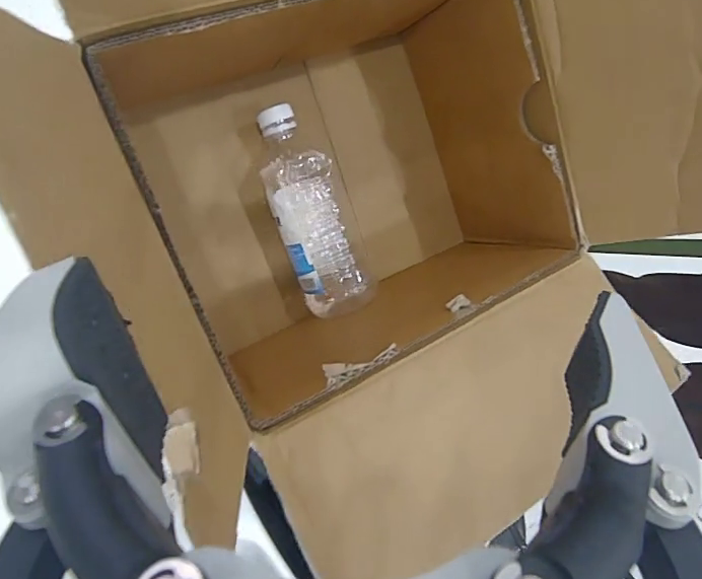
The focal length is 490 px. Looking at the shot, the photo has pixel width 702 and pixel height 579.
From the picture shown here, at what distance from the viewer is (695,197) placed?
334mm

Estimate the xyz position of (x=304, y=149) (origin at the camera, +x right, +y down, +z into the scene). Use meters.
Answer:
(-0.043, -0.130, 0.446)

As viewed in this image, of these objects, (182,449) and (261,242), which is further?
(261,242)

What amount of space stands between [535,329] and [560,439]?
78 millimetres

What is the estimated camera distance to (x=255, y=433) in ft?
0.966

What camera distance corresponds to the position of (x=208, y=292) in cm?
42.5

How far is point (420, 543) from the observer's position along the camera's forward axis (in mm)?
279

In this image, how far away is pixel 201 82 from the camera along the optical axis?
0.379 meters

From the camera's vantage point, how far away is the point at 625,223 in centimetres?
37.1

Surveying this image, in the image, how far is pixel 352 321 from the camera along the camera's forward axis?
407 millimetres

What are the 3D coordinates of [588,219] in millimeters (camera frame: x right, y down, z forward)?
(192, -56, 386)

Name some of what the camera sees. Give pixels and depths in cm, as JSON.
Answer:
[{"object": "bottle", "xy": [311, 228], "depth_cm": 40.5}]

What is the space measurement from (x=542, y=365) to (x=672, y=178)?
164 mm

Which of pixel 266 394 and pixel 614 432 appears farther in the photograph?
pixel 266 394

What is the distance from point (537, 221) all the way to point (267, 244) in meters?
0.241

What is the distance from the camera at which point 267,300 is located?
44.7 cm

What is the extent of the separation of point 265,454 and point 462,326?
159 millimetres

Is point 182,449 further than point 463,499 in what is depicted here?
No
